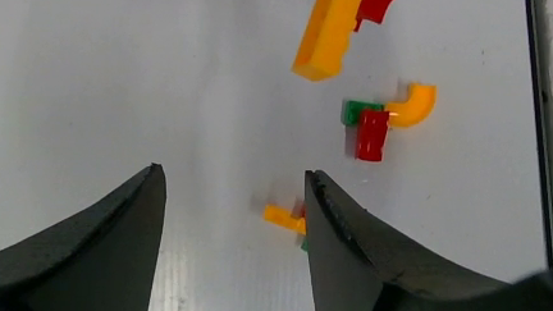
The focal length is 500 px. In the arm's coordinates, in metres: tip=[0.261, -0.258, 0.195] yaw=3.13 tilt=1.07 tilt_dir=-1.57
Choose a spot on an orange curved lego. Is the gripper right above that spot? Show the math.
Orange curved lego: at (410, 113)
Spot straight below the gripper: (251, 200)
Error right in the picture ≈ 0.104 m
Error up in the picture ≈ 0.057 m
Picture right, in the arm's axes = (cos(yaw), sin(yaw)) = (cos(3.13), sin(3.13)) = (-1.000, 0.012)
Picture up, in the arm's axes = (-sin(yaw), cos(yaw)) = (-0.012, -1.000)
Move = error right × picture right + error up × picture up = 0.104 × (-1.000, 0.012) + 0.057 × (-0.012, -1.000) = (-0.105, -0.056) m
Target = tip + move = (0.261, -0.258) + (-0.105, -0.056) = (0.156, -0.314) m
Length of the move = √((-0.105)² + (-0.056)²) = 0.119 m
Lined up (within 0.02 m)? 0.119 ≥ 0.02, so no
